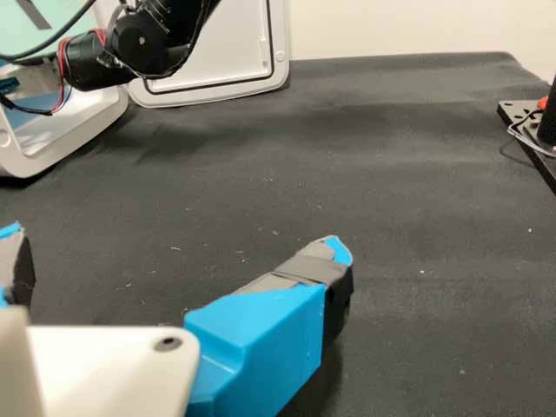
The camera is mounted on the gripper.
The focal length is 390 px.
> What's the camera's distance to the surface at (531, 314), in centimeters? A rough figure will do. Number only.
24
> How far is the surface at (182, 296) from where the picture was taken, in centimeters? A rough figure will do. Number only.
28
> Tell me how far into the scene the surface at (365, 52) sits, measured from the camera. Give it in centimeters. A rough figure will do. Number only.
78
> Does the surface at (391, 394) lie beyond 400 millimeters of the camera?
no
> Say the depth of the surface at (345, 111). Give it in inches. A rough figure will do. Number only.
22
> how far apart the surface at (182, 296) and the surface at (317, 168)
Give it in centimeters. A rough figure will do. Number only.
21
